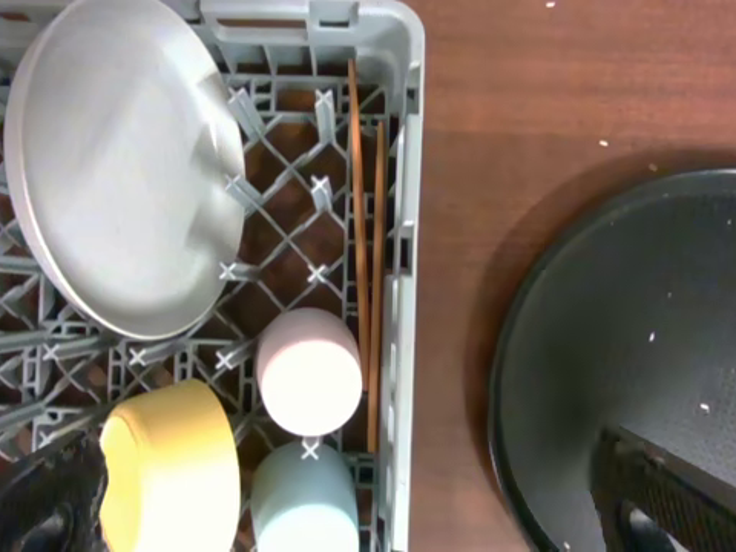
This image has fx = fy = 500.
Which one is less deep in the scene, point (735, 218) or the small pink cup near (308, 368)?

The small pink cup near (308, 368) is in front.

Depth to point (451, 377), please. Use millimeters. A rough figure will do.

It's roughly 391mm from the lens.

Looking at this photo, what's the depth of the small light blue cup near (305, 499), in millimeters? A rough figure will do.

Looks like 287mm.

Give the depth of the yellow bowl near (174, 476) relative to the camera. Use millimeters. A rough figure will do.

Roughly 267mm.

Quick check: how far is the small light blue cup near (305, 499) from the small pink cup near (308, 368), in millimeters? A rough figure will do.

Estimated: 77mm.

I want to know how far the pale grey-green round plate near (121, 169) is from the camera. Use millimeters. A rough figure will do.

It's 272mm away.

